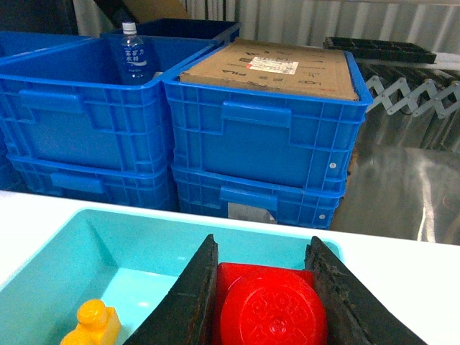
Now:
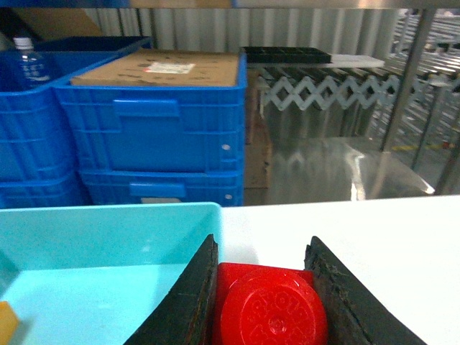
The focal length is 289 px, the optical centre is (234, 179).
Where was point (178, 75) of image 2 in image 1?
[284, 76]
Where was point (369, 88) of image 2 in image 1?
out of view
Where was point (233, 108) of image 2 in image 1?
[353, 125]
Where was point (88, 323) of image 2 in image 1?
hidden
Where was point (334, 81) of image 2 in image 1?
[435, 86]
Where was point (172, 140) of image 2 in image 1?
[275, 150]
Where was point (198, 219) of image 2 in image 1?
hidden
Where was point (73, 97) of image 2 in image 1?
[181, 94]
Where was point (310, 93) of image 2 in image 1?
[402, 97]
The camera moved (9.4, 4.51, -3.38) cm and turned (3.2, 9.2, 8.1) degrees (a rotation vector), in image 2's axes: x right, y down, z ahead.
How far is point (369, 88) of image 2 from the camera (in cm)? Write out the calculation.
Same point in image 1: out of view, so can't triangulate
Depth: about 131.5 cm
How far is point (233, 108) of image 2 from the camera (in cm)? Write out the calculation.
Same point in image 1: (353, 125)
Lens distortion: small
Without the rotation = (353, 125) rotated by (-3.2, -9.2, -8.1) degrees = (294, 132)
Disparity in x = 294 - 233 = 61 px
Pixels from centre = 294 - 234 = 60 px
Depth = (focal length * move right - pixels from centre * move ahead) / disparity = (289 * 9.4 - 60 * (-3.38)) / 61 = (2716.6 - (-202.8)) / 61 = 2919.4 / 61 = 47.9 cm
